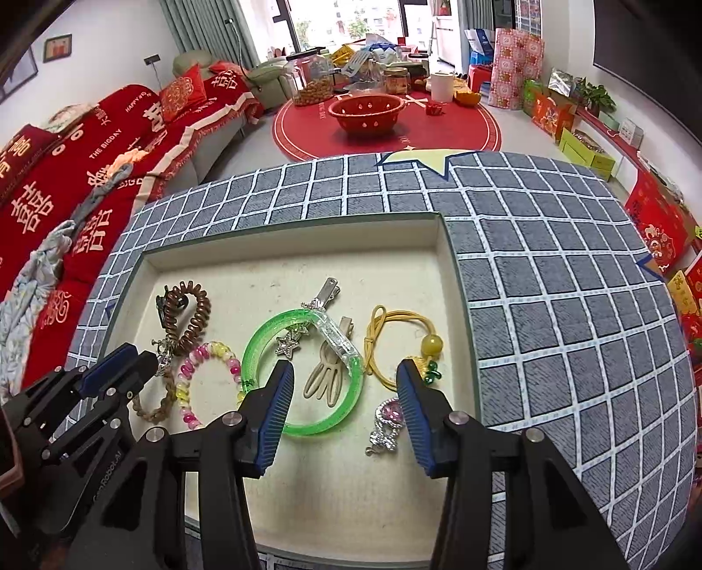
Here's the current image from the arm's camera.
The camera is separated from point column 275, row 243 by 20.8 cm.
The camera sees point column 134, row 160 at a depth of 86.2 cm.
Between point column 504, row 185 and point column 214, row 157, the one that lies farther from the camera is point column 214, row 157.
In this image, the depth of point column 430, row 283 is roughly 18.5 cm.
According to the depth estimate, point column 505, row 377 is 14.2 cm from the camera.
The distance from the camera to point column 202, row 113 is 114.0 cm.
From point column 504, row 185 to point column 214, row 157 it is 161.4 cm.
